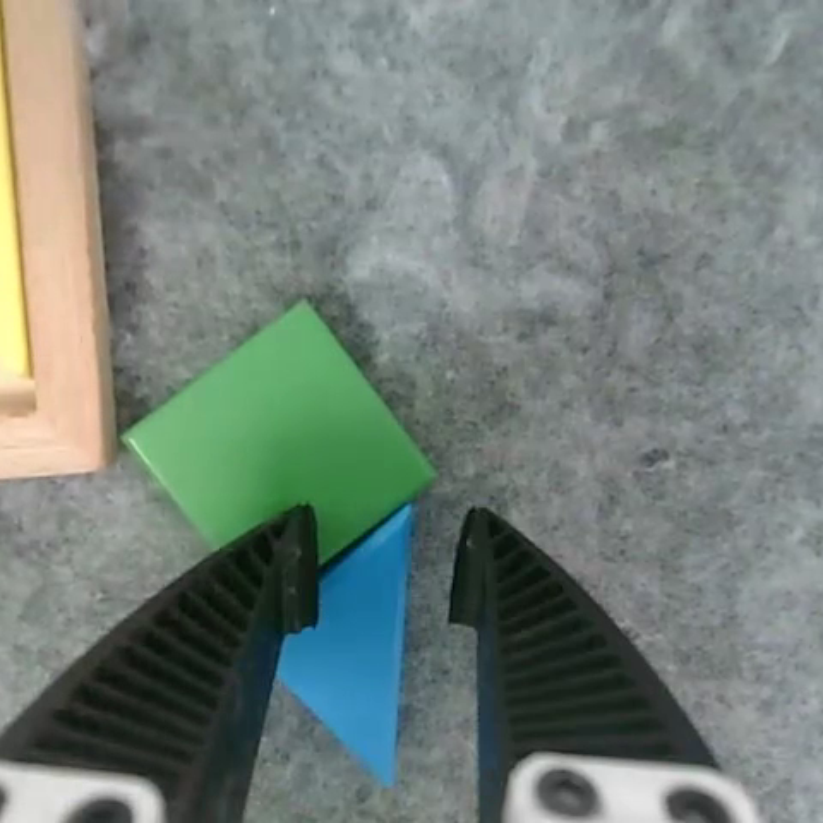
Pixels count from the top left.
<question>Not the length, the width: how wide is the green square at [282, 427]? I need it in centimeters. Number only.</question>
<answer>3.5</answer>
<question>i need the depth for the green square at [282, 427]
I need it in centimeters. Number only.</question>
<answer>12.0</answer>
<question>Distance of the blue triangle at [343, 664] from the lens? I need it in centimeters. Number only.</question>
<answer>12.6</answer>
